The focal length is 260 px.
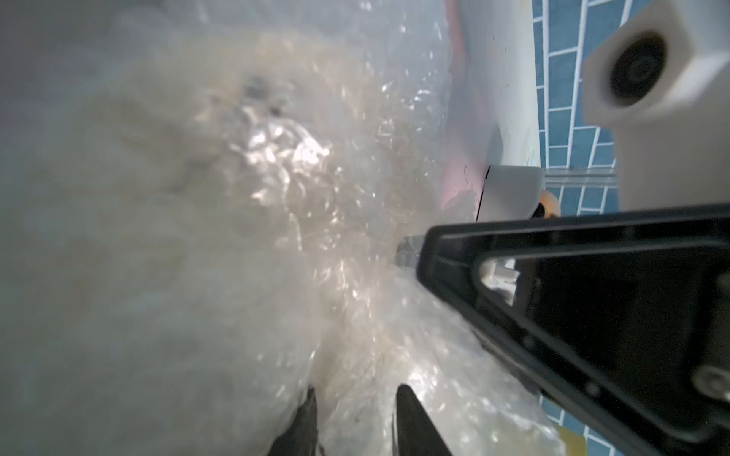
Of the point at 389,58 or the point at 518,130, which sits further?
the point at 518,130

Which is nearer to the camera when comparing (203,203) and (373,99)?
(203,203)

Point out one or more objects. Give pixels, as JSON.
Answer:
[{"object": "bubble wrap", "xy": [276, 197]}]

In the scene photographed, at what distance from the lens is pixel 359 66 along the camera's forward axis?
3.86 inches

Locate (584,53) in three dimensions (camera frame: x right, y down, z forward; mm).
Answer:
(328, -253, 373)

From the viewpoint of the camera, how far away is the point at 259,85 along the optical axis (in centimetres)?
7.1

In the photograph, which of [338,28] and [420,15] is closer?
[338,28]

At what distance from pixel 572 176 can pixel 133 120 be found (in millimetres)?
818

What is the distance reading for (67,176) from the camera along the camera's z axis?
0.159ft

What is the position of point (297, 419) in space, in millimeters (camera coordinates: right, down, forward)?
(-18, 49, 74)

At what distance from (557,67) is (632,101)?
443 millimetres

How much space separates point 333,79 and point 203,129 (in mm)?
47

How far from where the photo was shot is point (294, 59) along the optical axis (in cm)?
7.8

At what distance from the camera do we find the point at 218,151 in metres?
0.066

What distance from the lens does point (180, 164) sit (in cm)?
6.1

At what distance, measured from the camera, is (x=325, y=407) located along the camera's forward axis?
0.348 ft

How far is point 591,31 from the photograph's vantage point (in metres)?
0.343

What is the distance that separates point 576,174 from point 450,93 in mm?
655
